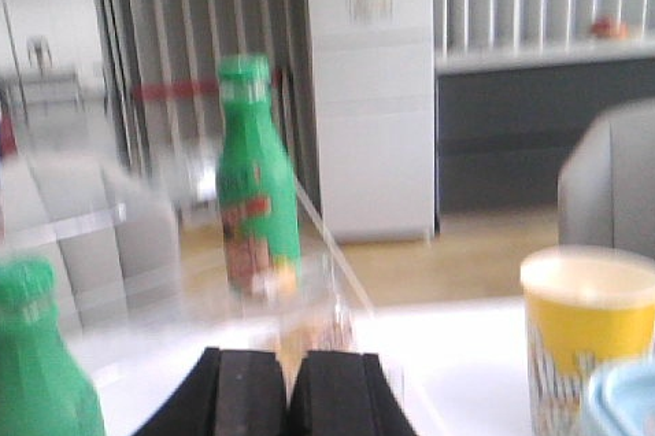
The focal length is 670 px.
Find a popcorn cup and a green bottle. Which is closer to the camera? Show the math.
Popcorn cup: pixel (599, 300), depth ≈ 55.9 cm
Green bottle: pixel (255, 170), depth ≈ 50.4 cm
Comparison: 50.4 < 55.9
Closer: green bottle
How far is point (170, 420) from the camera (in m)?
0.092
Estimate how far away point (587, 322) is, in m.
0.567
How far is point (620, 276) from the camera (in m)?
0.626
